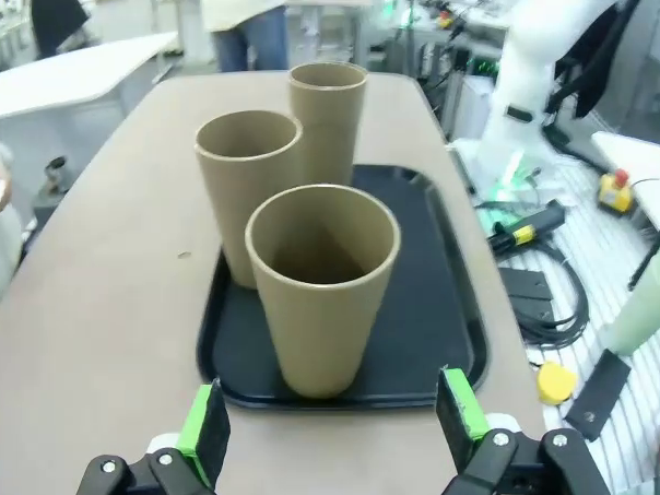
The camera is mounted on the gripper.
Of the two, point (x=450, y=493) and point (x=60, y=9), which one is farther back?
Point (x=60, y=9).

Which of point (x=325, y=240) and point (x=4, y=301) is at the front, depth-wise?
Point (x=325, y=240).

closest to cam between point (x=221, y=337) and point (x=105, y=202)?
Point (x=221, y=337).

